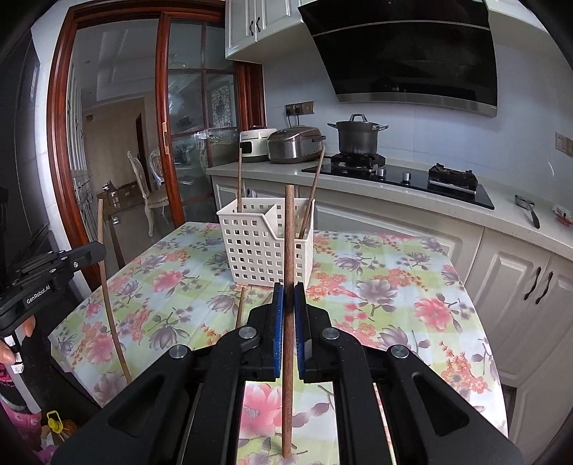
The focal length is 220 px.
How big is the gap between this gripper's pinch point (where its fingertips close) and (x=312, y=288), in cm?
27.2

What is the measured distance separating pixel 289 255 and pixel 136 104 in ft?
19.507

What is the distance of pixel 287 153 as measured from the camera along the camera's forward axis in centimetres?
116.6

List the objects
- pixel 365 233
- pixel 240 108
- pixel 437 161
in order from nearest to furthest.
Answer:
1. pixel 365 233
2. pixel 437 161
3. pixel 240 108

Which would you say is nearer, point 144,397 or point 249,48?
point 144,397

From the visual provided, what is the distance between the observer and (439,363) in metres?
0.212

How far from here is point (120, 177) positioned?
4.323 meters

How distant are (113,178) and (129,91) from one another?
2238 millimetres

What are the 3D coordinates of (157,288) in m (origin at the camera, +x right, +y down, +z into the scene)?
(-0.275, 0.109, 0.402)

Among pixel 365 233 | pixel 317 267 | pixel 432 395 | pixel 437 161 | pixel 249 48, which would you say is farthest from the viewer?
pixel 249 48

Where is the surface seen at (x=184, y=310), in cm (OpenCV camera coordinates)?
(-18.3, 13.1, 34.6)

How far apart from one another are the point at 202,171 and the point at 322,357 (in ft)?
5.535

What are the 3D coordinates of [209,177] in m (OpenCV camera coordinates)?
(-0.606, -0.453, 1.595)

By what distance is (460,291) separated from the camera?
32.9 cm

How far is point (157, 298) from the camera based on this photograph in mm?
372

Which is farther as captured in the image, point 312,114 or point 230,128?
point 230,128

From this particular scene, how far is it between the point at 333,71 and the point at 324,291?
1.147m

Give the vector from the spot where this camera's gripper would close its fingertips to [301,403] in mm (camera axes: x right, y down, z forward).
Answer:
(15, 155, 71)

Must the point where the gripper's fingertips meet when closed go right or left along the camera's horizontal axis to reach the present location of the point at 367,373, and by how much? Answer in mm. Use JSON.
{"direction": "right", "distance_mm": 24}

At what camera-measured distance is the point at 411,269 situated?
16.35 inches

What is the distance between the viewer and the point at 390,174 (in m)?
0.815

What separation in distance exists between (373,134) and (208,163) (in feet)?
3.954

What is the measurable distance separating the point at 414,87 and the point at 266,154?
3.204 feet

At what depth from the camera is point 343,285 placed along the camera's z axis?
392mm

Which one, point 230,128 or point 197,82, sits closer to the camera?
point 197,82

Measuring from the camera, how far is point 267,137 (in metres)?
1.321

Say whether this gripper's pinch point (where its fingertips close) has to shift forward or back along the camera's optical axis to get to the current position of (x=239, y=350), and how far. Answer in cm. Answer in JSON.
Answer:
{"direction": "back", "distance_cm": 6.0}
